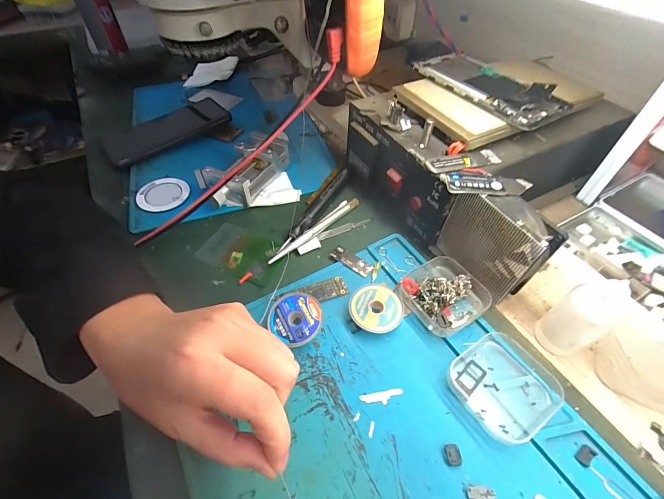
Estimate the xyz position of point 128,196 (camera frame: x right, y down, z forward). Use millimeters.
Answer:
(-239, -63, 380)

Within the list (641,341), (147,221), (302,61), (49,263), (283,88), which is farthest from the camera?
(283,88)

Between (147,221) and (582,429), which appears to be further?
(147,221)

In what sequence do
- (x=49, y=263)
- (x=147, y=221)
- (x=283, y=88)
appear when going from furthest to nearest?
(x=283, y=88)
(x=147, y=221)
(x=49, y=263)

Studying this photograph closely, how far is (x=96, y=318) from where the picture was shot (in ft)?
0.702

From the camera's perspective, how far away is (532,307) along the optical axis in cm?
29.3

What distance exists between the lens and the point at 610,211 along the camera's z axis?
358 mm

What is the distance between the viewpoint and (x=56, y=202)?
0.904ft

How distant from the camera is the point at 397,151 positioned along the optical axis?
30.9 cm

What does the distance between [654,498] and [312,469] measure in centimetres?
21.4

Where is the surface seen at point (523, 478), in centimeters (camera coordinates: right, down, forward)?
(12.3, 14.7, 20.7)

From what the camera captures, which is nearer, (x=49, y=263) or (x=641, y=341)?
(x=49, y=263)

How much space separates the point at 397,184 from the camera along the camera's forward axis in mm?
321

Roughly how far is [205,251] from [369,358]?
196 mm

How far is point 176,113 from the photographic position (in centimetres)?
47.9

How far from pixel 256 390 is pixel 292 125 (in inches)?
14.29

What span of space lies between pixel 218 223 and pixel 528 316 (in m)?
0.321

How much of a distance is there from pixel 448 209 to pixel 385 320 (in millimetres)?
111

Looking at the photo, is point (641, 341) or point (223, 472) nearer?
point (223, 472)

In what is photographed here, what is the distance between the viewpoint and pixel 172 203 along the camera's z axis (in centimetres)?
36.8

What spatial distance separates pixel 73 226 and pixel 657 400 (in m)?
0.473

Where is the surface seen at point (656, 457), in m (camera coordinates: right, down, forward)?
(0.220, 0.141, 0.218)

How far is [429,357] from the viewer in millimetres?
259
